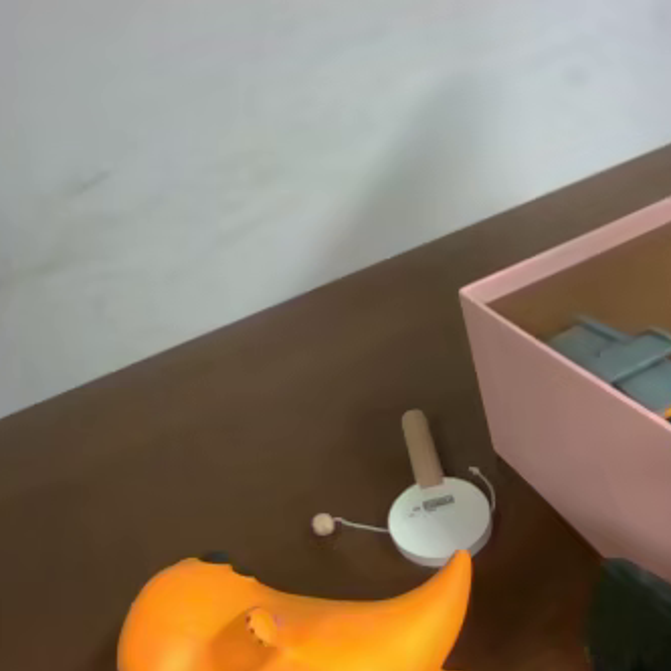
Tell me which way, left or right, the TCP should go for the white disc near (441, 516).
right
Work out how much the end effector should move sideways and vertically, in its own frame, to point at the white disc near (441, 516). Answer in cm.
right: 8.0 cm, then down: 13.7 cm
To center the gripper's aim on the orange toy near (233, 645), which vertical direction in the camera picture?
down
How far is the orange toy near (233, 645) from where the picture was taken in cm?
23.6 cm
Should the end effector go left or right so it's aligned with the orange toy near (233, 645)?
left
